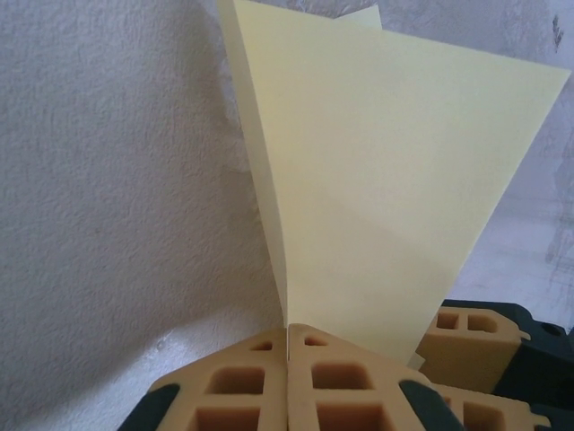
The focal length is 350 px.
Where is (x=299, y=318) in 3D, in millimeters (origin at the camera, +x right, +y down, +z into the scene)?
(5, 34, 112)

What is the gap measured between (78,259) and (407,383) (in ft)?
0.244

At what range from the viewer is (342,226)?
11.4cm

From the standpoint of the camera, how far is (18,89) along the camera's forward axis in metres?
0.068

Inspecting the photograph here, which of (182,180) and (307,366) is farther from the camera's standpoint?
(182,180)

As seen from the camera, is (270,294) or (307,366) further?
(270,294)

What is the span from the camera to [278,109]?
105 mm

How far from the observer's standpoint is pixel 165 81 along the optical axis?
0.086m

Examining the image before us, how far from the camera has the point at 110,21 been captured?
3.01 inches

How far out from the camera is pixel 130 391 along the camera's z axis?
0.093m

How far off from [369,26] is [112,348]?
13.7 cm

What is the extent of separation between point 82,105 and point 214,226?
4.5 centimetres

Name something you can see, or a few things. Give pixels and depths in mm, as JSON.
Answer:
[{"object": "paper", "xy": [377, 197], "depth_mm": 116}]

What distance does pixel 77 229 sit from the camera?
0.079 m

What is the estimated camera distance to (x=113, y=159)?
8.1cm

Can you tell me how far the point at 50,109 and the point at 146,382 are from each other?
0.073 m

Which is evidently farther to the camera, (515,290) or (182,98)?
(515,290)

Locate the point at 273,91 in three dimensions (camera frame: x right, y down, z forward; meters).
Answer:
(-0.003, -0.036, 0.103)
